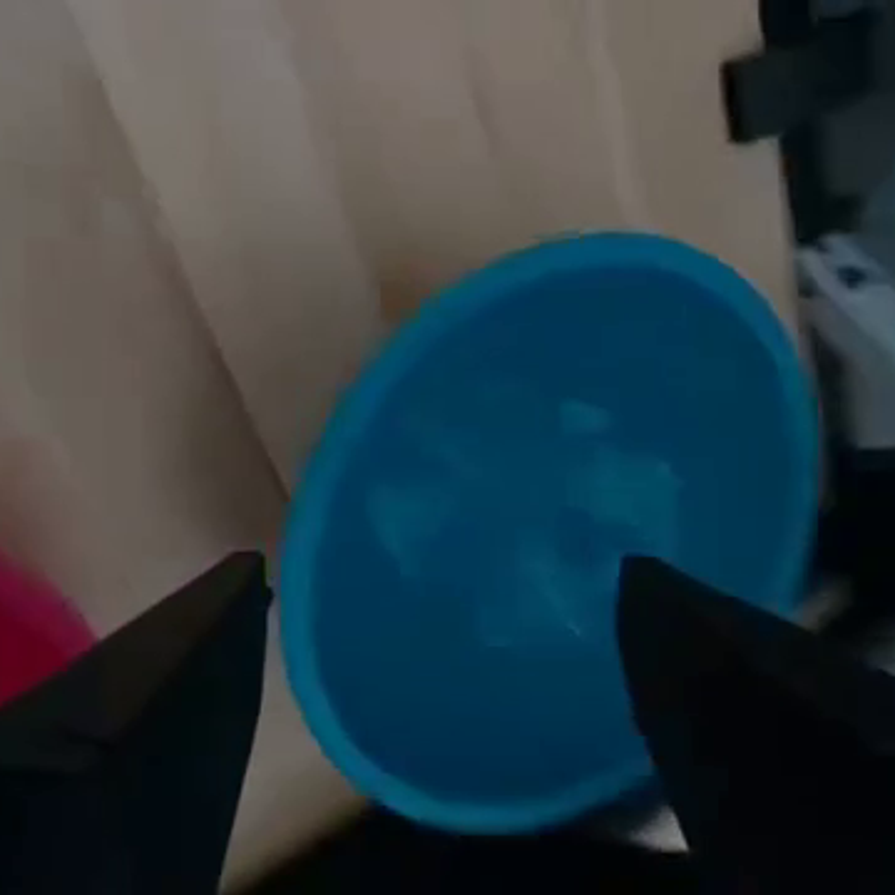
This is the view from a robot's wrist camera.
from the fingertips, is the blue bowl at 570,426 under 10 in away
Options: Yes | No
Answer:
Yes
